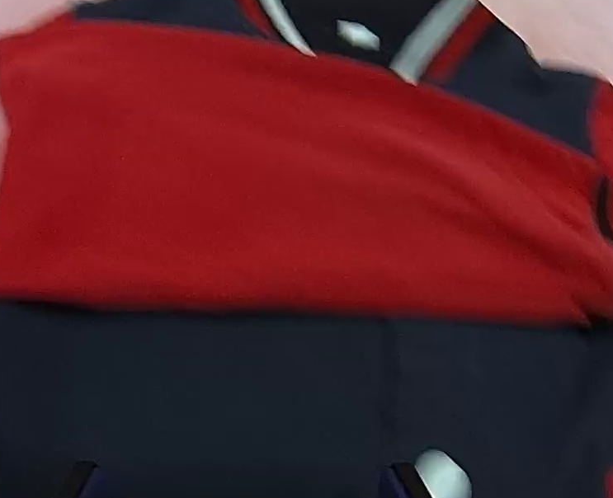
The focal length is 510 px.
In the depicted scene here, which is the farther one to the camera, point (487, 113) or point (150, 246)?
point (487, 113)

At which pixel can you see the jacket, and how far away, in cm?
(281,297), 15.9 cm

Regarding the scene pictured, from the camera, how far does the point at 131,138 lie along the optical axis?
166mm

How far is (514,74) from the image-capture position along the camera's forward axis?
23.6 centimetres

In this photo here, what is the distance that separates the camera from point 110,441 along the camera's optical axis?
13.2 cm

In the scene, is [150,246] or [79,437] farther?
[150,246]

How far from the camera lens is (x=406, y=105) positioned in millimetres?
200

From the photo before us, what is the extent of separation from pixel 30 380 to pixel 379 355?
11.1 cm

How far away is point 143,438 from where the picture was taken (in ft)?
0.441

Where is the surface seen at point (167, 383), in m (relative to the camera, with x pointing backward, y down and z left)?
(-0.143, 0.040, 0.041)

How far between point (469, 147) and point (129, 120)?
132 millimetres

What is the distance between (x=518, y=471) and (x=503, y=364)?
38 millimetres

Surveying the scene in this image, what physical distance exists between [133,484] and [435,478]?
94mm

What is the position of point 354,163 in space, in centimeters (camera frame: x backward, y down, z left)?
(-18.3, -3.1, -1.8)

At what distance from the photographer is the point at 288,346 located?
0.512 feet

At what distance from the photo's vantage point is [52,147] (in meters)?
0.160

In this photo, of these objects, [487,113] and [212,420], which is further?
[487,113]

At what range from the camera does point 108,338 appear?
0.143 meters
